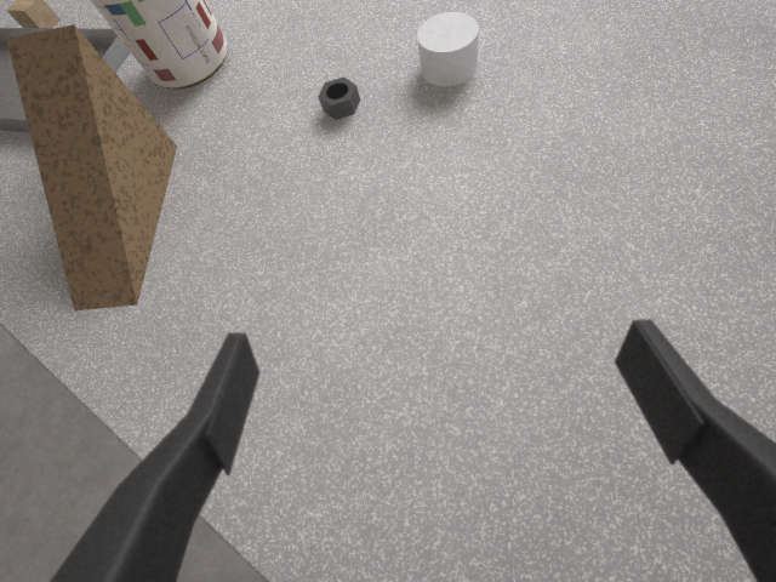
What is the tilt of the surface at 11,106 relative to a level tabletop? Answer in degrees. 0
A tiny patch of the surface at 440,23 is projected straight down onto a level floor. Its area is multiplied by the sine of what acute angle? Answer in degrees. 90
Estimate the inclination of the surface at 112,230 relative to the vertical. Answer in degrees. 54
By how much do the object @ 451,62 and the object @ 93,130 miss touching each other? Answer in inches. 7.8
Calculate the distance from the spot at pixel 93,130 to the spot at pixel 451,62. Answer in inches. 9.2
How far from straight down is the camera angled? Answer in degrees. 27
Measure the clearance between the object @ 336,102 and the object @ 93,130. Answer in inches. 4.7
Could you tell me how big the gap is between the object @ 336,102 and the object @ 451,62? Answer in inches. 2.0
